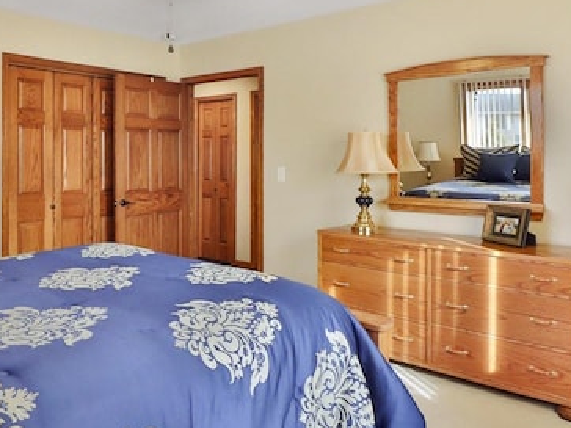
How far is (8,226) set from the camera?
3540mm

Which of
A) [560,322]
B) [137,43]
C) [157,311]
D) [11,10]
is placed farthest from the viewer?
[137,43]

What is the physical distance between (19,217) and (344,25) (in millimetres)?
2830

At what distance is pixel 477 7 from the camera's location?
3.20 metres

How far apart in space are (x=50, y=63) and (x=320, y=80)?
211 cm

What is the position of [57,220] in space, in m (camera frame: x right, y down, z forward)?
(-1.85, 0.05, 3.92)

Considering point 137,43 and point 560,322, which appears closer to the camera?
point 560,322

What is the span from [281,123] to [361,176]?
85cm

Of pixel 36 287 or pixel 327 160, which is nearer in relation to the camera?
pixel 36 287

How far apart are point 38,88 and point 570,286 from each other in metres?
3.68

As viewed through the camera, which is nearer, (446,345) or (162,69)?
(446,345)

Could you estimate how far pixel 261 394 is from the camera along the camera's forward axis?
1.41 metres

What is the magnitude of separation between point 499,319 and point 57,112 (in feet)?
11.1

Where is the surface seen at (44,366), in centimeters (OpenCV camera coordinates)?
(-52, 33, 106)

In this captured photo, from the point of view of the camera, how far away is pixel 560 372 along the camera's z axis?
2761 millimetres

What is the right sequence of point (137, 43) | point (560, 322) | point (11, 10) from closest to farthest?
point (560, 322), point (11, 10), point (137, 43)

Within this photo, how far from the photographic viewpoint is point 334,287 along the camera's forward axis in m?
3.43

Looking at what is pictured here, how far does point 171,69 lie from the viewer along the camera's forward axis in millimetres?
4656

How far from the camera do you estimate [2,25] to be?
3.33m

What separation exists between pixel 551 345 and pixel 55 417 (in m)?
2.51

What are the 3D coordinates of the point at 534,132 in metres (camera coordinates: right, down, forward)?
(1.41, -0.48, 3.11)

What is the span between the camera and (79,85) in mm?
3984

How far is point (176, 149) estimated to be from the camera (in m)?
4.68
